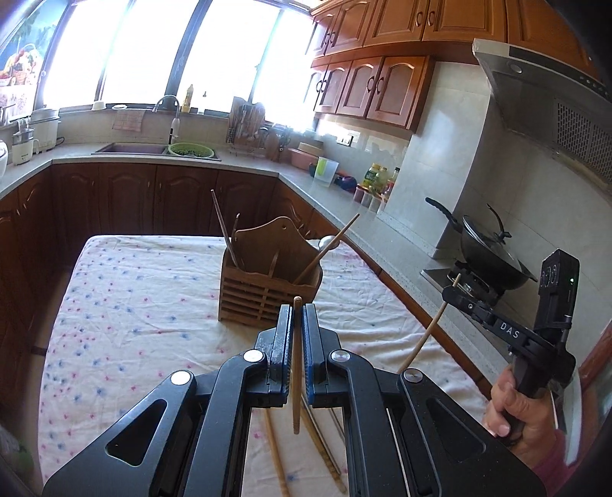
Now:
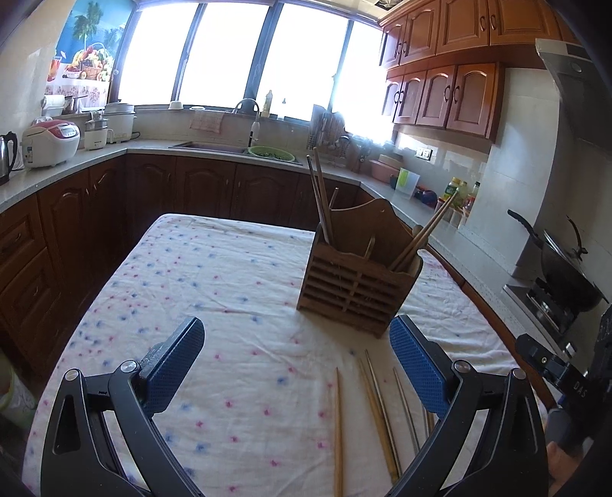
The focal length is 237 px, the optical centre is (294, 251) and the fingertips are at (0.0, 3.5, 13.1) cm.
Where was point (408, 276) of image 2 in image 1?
[310, 288]
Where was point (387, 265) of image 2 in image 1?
[290, 280]
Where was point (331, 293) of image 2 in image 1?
[245, 306]
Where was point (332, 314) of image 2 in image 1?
[249, 322]
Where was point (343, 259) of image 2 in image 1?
[250, 278]
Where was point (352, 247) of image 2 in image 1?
[259, 264]
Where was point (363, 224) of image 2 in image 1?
[267, 242]
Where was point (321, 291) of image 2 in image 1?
[237, 305]
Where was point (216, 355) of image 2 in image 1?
[159, 373]
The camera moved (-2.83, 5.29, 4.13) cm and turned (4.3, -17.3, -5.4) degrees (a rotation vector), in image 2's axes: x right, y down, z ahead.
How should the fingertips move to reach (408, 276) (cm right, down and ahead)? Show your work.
Same point in image 1: (310, 288)
Lens distortion: too large to triangulate
Estimated depth ≈ 27.6 cm
Right of the camera ≈ 14.6 cm
Down from the camera ≈ 3.3 cm
From the fingertips = (right, down, depth) − fingertips = (14.6, 3.3, 27.6) − (0.0, 3.5, 13.1) = (14.6, -0.2, 14.5) cm
Would closing now pinch that exact spot? no
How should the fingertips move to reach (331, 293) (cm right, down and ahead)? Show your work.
Same point in image 1: (245, 306)
Lens distortion: small
Corrected for the turn = (245, 306) rotated by (-4.3, 17.3, 5.4) degrees = (311, 322)
Shift in y = 322 − 293 = 29 px
Pixels from centre = 322 − 251 = 71 px
Depth = (focal length × move down − pixels from centre × move ahead) ÷ shift = (237 × 5.29 − 71 × 4.13) ÷ 29 = (1253.73 − 293.23) ÷ 29 = 960.5 ÷ 29 = 33.1 cm
Right of the camera ≈ 5.2 cm
Down from the camera ≈ 6.0 cm
From the fingertips = (right, down, depth) − fingertips = (5.2, 6.0, 33.1) − (0.0, 3.5, 13.1) = (5.2, 2.5, 20.0) cm
Would closing now pinch that exact spot? no
